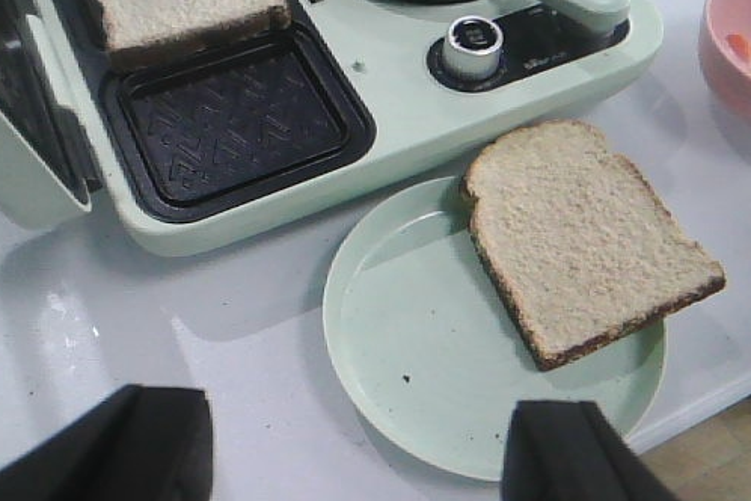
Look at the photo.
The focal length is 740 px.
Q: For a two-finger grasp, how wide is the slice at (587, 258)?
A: 109 millimetres
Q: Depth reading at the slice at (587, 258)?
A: 427 millimetres
